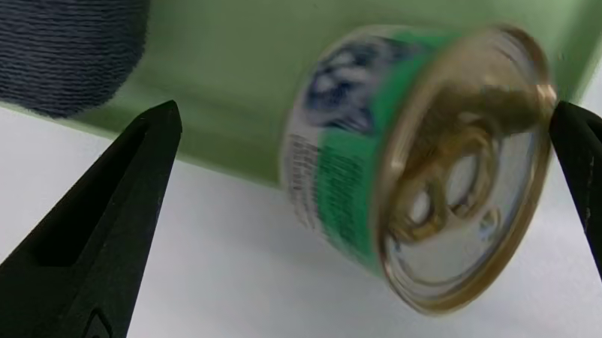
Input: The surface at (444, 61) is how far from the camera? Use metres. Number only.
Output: 0.10
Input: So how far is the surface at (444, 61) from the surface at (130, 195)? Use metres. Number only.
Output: 0.07
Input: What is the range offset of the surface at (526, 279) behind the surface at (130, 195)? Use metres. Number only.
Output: 0.07
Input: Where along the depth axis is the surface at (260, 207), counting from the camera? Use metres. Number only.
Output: 0.18
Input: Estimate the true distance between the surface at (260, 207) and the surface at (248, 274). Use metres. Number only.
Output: 0.03
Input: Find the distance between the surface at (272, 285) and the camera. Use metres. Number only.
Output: 0.19
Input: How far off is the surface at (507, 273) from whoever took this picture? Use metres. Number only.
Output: 0.17
